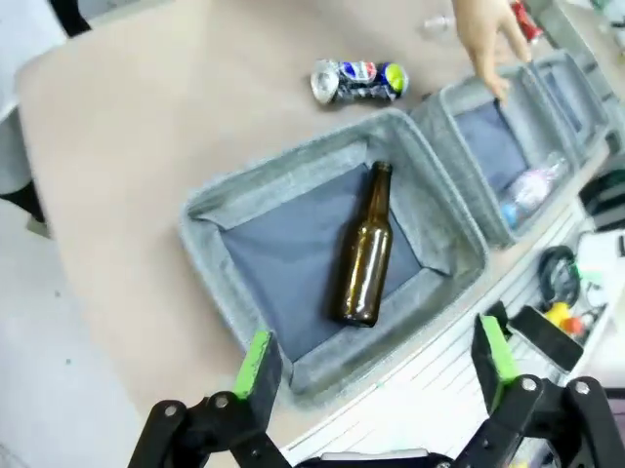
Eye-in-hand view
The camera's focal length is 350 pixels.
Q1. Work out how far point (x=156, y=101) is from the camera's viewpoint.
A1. Around 384 mm.

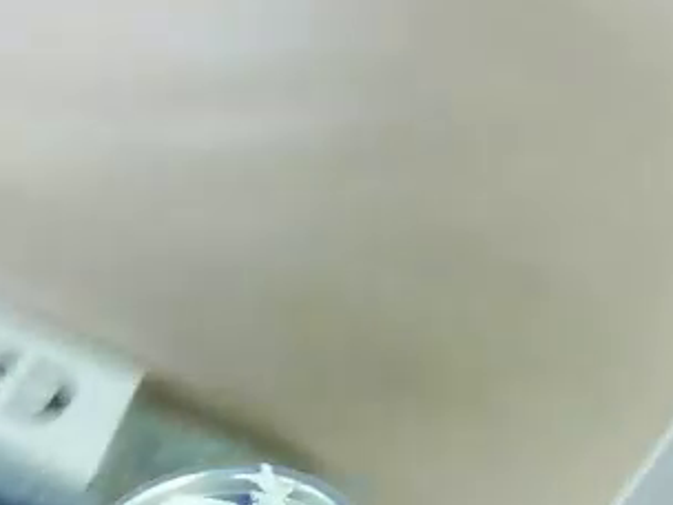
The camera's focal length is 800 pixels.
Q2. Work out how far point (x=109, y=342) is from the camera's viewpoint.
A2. Around 314 mm.

